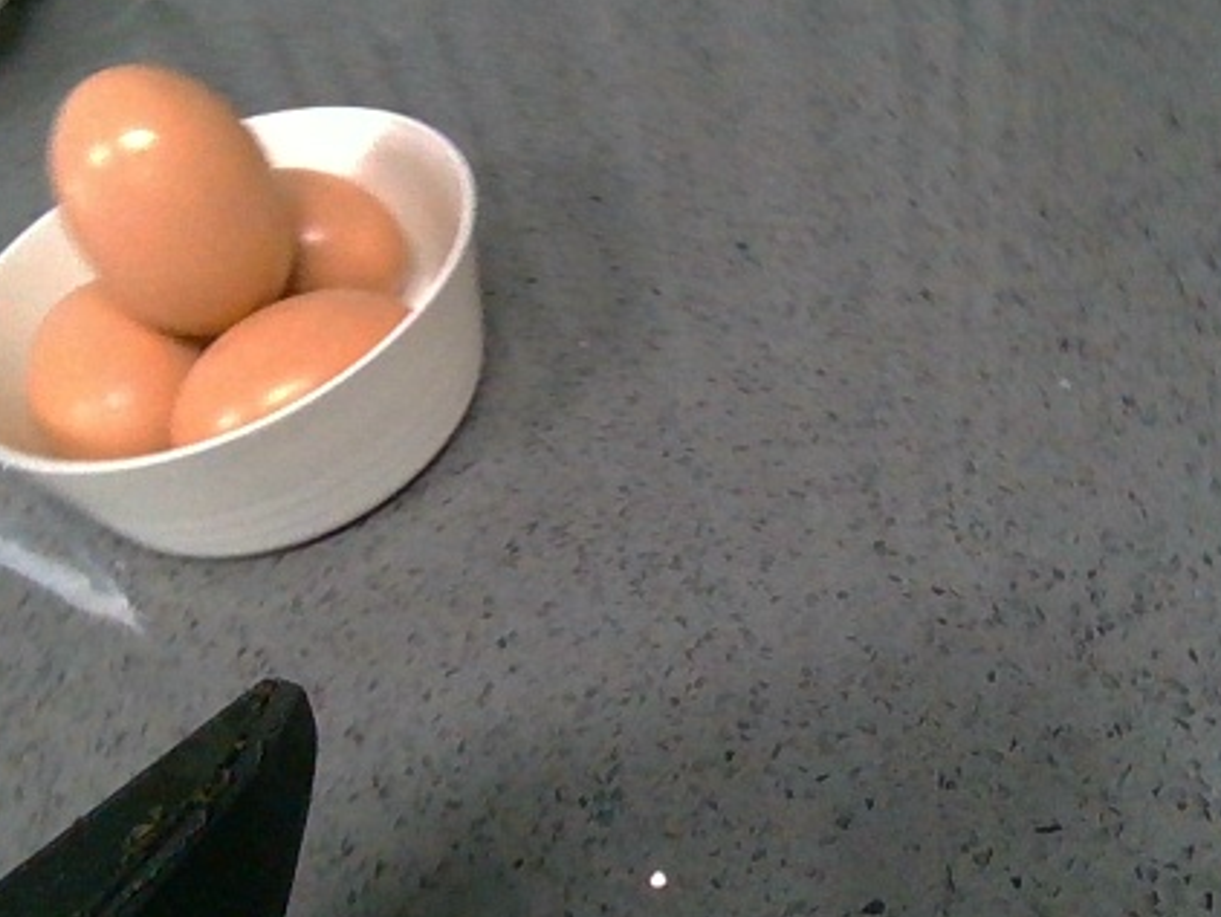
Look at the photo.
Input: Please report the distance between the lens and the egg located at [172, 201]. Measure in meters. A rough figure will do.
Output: About 0.22 m.
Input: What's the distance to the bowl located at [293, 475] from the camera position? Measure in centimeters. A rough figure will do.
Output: About 23 cm.
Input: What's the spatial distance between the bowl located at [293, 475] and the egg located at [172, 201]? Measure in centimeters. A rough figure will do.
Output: About 6 cm.
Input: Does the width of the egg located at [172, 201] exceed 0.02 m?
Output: Yep.
